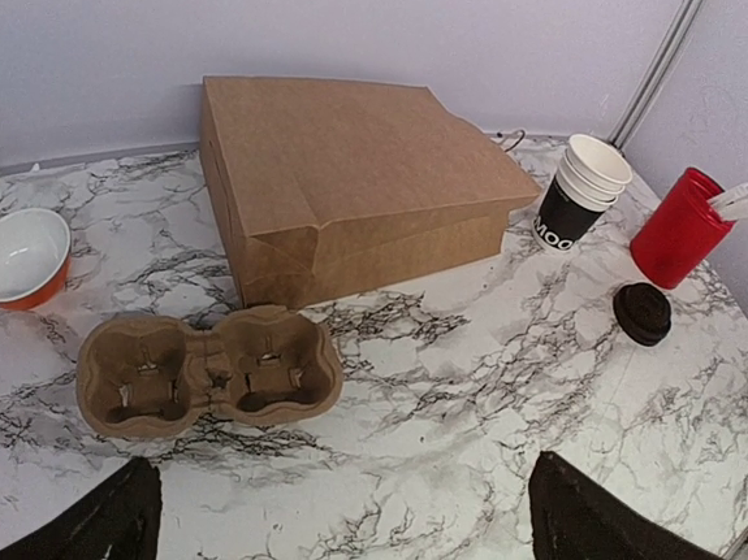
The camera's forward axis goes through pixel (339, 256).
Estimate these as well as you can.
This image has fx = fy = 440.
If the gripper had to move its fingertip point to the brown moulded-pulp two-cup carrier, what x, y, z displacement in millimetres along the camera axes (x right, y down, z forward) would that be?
(-65, 46, 284)
